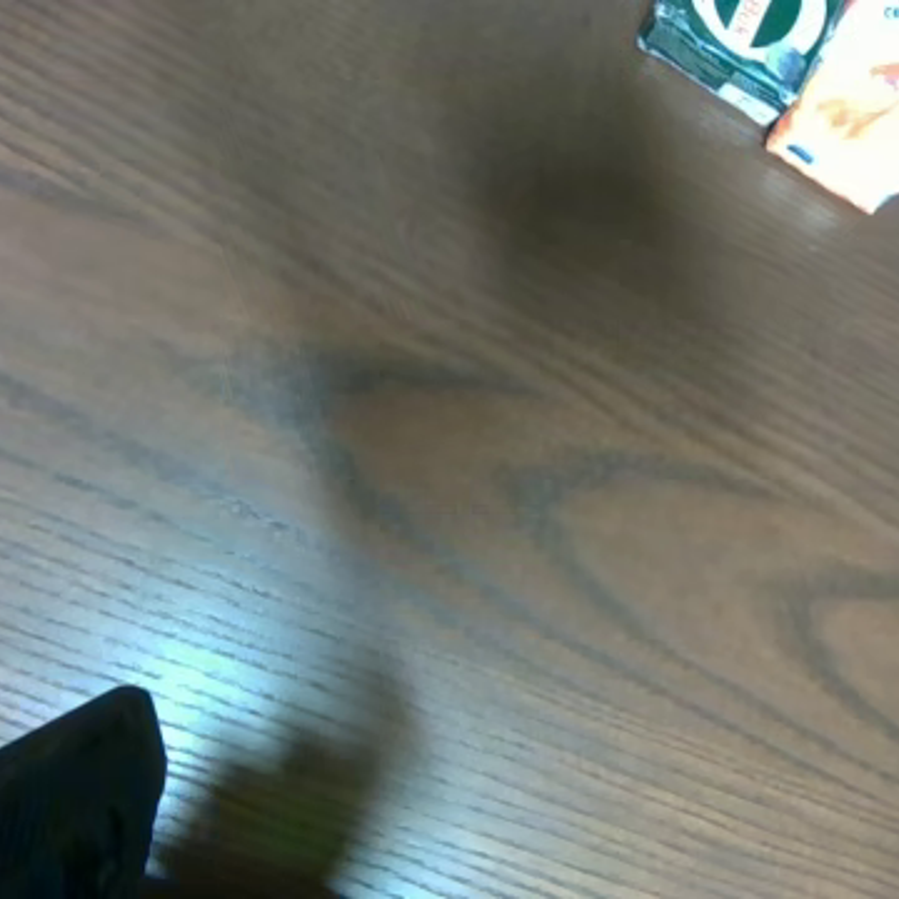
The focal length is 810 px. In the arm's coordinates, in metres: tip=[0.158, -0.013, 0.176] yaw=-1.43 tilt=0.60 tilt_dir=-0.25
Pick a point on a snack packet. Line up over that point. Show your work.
Snack packet: pixel (852, 133)
Where the gripper would land: (404, 599)
Error right in the image: about 0.157 m
Error up in the image: about 0.170 m
Image right, in the arm's axes = (cos(yaw), sin(yaw)) = (cos(-1.43), sin(-1.43)) = (0.140, -0.990)
Image up, in the arm's axes = (-sin(yaw), cos(yaw)) = (0.990, 0.140)
Move = error right * image right + error up * image up = 0.157 * (0.140, -0.990) + 0.170 * (0.990, 0.140) = (0.190, -0.132) m
Goal = tip + move = (0.158, -0.013) + (0.190, -0.132) = (0.348, -0.145) m
Length of the move = sqrt(0.190^2 + (-0.132)^2) = 0.231 m
Lined up already (within 0.02 m)? 0.231 >= 0.02, so no
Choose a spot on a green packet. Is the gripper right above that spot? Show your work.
Green packet: pixel (742, 46)
Where the gripper would land: (404, 599)
Error right in the image: about 0.114 m
Error up in the image: about 0.198 m
Image right, in the arm's axes = (cos(yaw), sin(yaw)) = (cos(-1.43), sin(-1.43)) = (0.140, -0.990)
Image up, in the arm's axes = (-sin(yaw), cos(yaw)) = (0.990, 0.140)
Move = error right * image right + error up * image up = 0.114 * (0.140, -0.990) + 0.198 * (0.990, 0.140) = (0.212, -0.085) m
Goal = tip + move = (0.158, -0.013) + (0.212, -0.085) = (0.370, -0.098) m
Length of the move = sqrt(0.212^2 + (-0.085)^2) = 0.228 m
Lined up (within 0.02 m)? 0.228 >= 0.02, so no
